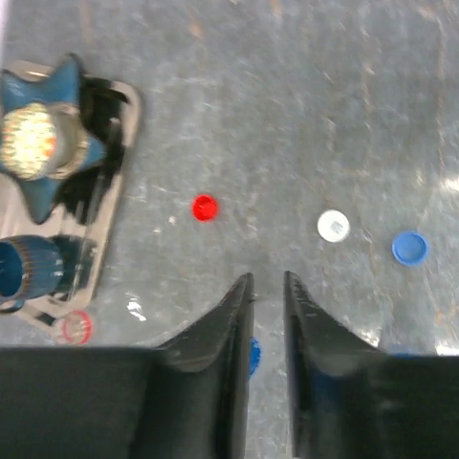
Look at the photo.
[request] Which sideways move, left or right, gets the gripper away from the red cap located at (204,206)?
[reply] right
[request] I need the red cap located at (204,206) at the white cap located at (334,225). Do I move it left or right in the picture?
[reply] right
[request] Tell me: right or left, which direction moves the gripper away from the blue cap located at (410,246)?
[reply] left
